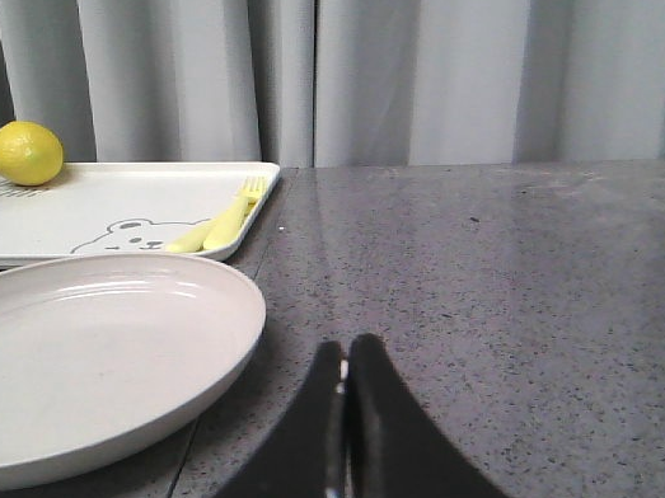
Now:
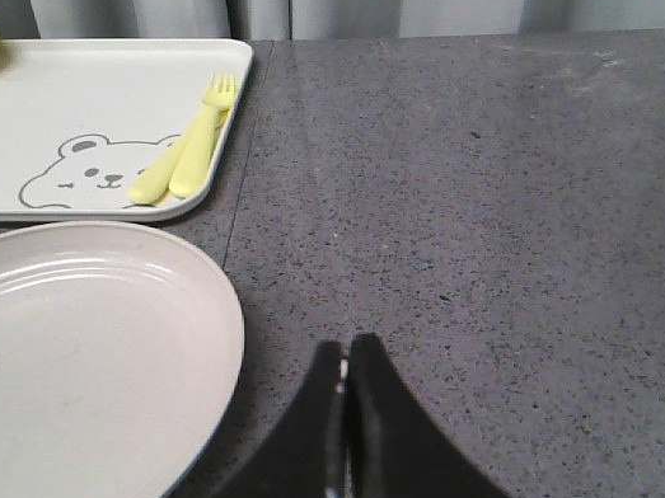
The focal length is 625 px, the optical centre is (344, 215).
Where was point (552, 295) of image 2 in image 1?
[545, 314]
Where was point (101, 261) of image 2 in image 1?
[140, 286]
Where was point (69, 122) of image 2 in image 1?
[118, 212]
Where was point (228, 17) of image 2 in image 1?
[260, 155]
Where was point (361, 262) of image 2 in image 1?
[371, 294]
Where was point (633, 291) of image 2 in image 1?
[620, 311]
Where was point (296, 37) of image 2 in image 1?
[318, 166]
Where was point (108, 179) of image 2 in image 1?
[150, 244]
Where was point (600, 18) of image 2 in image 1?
[584, 152]
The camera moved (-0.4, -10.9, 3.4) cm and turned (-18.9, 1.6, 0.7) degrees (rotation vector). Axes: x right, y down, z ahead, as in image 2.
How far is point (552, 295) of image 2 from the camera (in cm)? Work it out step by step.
Match in image 1: (545, 314)
Lens distortion: small
Without the rotation = (545, 314) rotated by (18.9, -1.6, -0.7) degrees = (526, 104)
Shift in y = 104 - 295 = -191 px
Pixels from centre = 104 - 215 = -111 px
Depth = (focal length · move down - pixels from centre · move ahead) / shift = (625 · (-10.9) - (-111) · 3.4) / (-191) = (-6812.5 - (-377.4)) / (-191) = -6435.1 / (-191) = 33.7 cm
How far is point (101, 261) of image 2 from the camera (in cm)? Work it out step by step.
Match in image 1: (140, 286)
Lens distortion: small
Without the rotation = (140, 286) rotated by (18.9, -1.6, -0.7) degrees = (116, 80)
Shift in y = 80 - 261 = -181 px
Pixels from centre = 80 - 215 = -135 px
Depth = (focal length · move down - pixels from centre · move ahead) / shift = (625 · (-10.9) - (-135) · 3.4) / (-181) = (-6812.5 - (-459)) / (-181) = -6353.5 / (-181) = 35.1 cm
